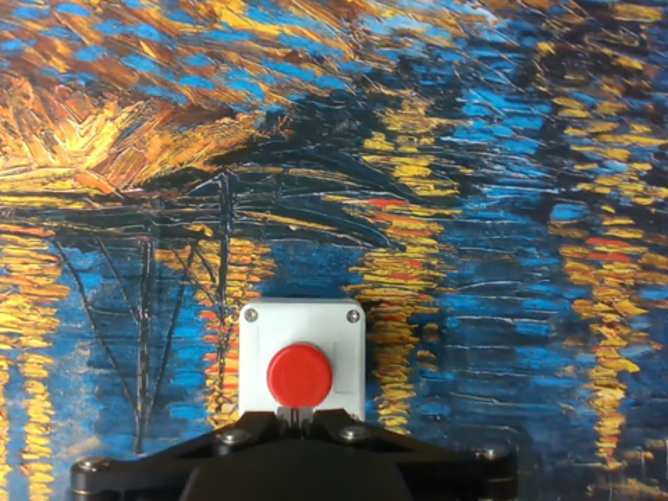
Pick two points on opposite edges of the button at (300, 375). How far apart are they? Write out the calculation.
Real size ≈ 3.2 cm
Opposite edges: (266, 375), (331, 375)
Apparent size = 331 − 266 = 65 px
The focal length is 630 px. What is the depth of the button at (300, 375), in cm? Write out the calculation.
Depth = focal length × real size / apparent size = 630 × 3.2 / 65 = 31.0 cm
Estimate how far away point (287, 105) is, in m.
0.39
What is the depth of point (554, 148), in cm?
38.7
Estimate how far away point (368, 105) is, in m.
0.39
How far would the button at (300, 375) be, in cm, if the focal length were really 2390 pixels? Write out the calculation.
Depth = focal length × real size / apparent size = 2390 × 3.2 / 65 = 117.7 cm
